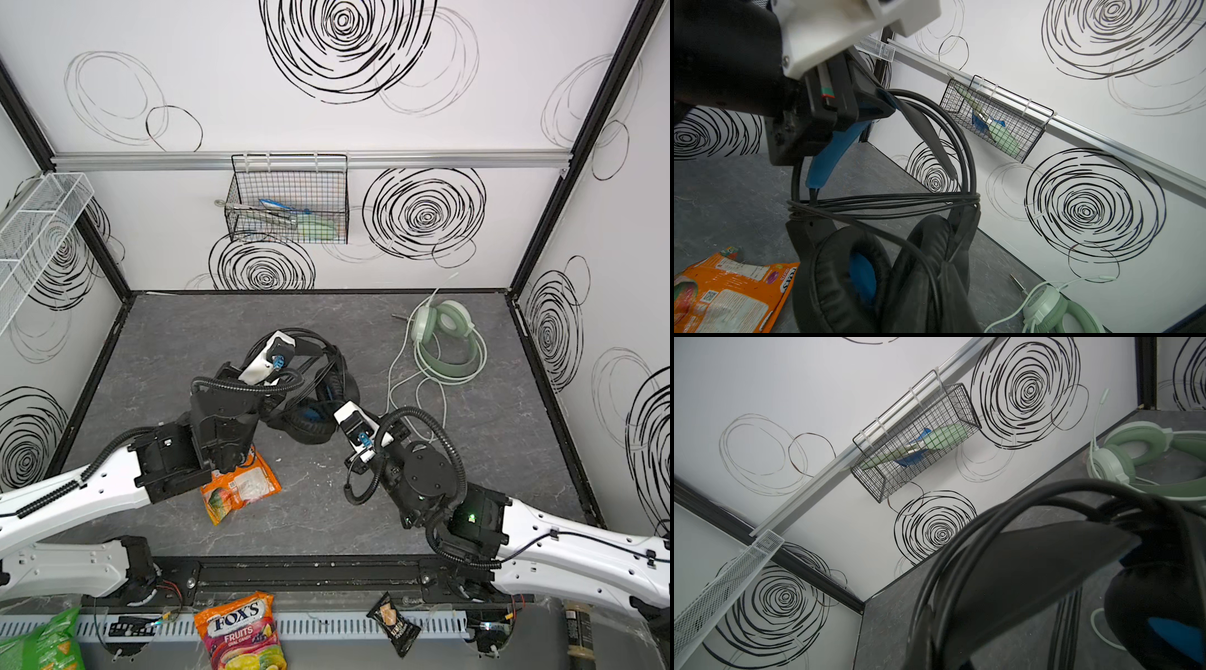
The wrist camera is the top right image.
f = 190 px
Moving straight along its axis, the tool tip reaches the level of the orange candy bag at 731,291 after 0.10 meters.
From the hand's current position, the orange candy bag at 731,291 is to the left.
